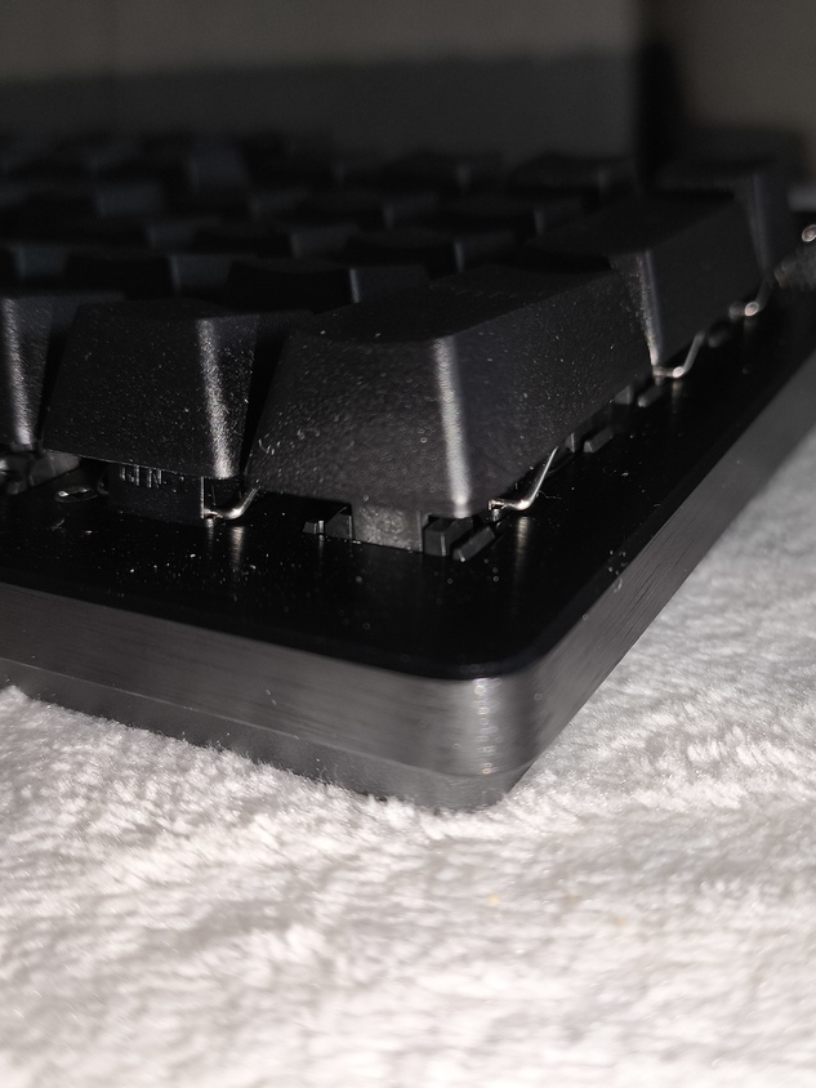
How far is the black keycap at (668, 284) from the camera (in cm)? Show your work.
Endpoints: (529, 247), (762, 278)
Physical size ≈ 2.5 cm
Apparent size = √((762 - 529)² + (278 - 247)²) = 235 px
Focal length ≈ 1080 px
Depth = focal length · physical size / apparent size = 1080 · 2.5 / 235 = 11.5 cm
